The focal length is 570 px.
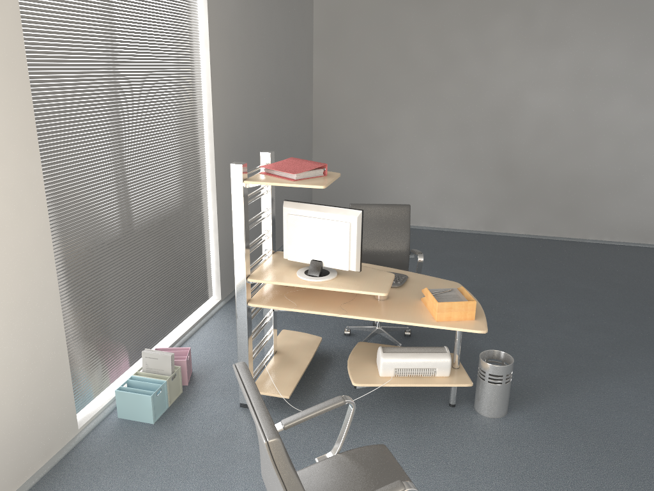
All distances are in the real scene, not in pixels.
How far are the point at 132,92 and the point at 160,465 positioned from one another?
228 centimetres

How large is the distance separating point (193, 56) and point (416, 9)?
3575 millimetres

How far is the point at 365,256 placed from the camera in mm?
4505

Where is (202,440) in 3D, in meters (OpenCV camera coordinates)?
(-0.73, 1.14, 3.30)

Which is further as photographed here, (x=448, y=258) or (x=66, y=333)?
(x=448, y=258)

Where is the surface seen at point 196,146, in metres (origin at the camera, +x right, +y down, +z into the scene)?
(-1.05, -0.80, 4.57)

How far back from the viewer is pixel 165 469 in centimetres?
306

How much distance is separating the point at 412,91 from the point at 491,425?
15.8ft

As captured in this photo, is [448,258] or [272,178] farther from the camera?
[448,258]

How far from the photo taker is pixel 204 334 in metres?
4.59

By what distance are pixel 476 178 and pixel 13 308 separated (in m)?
5.85

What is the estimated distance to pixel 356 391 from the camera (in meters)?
3.82

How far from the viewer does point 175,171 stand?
14.1 feet

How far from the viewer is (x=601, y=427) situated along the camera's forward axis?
3.48 meters

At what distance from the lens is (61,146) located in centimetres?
306

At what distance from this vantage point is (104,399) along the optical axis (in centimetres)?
360

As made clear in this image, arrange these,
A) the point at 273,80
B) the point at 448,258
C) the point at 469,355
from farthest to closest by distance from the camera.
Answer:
the point at 448,258
the point at 273,80
the point at 469,355

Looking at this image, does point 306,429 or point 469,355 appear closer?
point 306,429

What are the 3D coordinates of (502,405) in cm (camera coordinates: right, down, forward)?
(109, 99, 353)

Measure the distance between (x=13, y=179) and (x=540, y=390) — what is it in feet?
11.2

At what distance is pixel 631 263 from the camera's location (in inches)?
253

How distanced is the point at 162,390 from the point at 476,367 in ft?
7.24

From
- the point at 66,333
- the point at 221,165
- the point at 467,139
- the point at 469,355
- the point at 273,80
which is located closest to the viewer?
the point at 66,333
